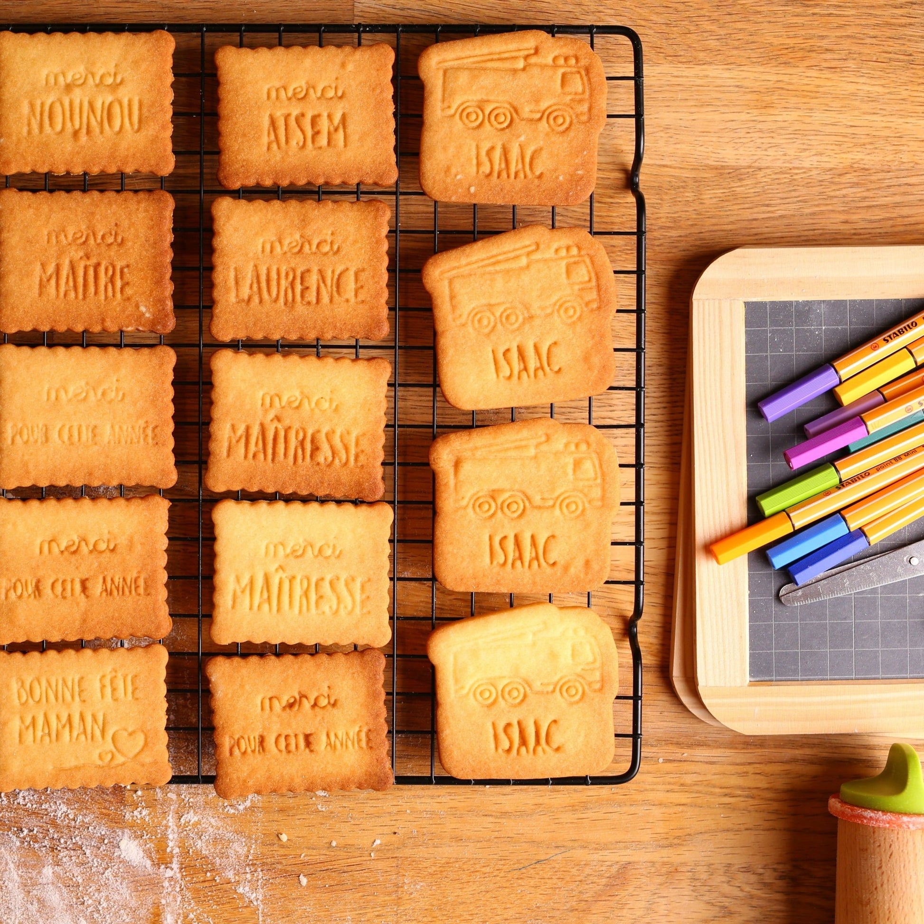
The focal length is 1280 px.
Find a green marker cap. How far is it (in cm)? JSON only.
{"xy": [798, 490], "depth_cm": 50.2}
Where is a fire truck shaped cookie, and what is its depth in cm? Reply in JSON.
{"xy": [522, 318], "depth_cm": 49.6}
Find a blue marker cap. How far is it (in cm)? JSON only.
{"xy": [807, 541], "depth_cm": 50.2}
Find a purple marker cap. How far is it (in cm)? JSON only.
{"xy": [825, 443], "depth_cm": 50.0}
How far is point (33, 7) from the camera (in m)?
0.51
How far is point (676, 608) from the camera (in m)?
0.51
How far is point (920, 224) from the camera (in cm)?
51.7
